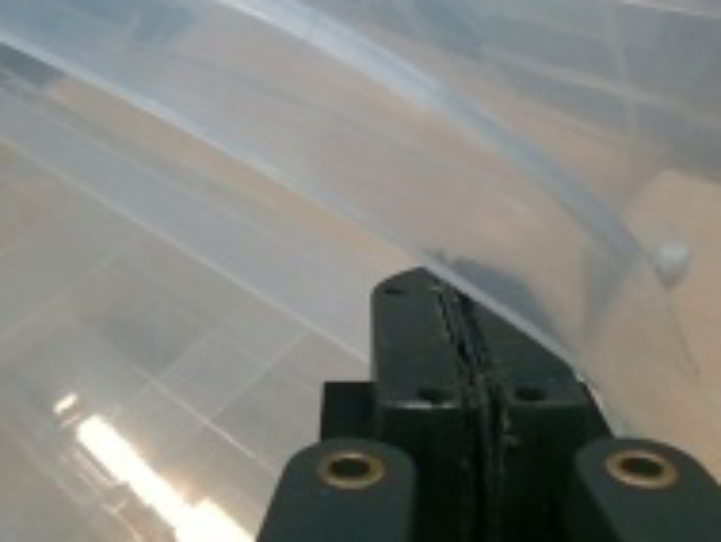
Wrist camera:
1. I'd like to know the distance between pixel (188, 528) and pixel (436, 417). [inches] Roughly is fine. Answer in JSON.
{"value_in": 10}
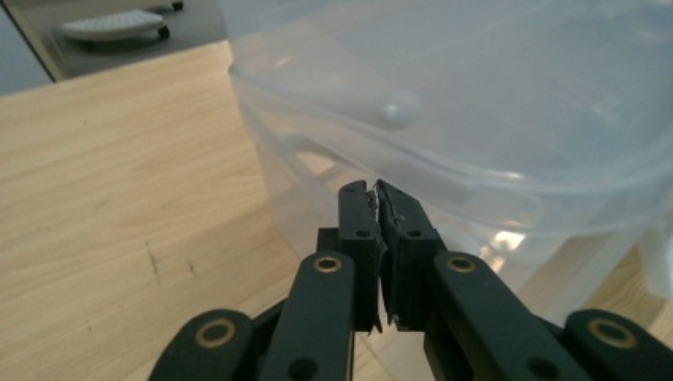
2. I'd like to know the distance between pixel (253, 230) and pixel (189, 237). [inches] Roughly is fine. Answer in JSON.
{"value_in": 2}
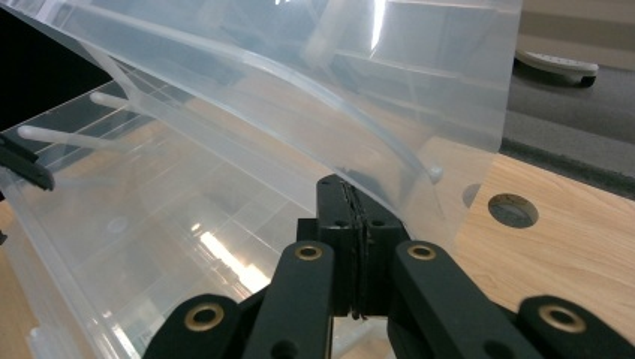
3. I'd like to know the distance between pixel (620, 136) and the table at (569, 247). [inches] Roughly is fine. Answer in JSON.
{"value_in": 53}
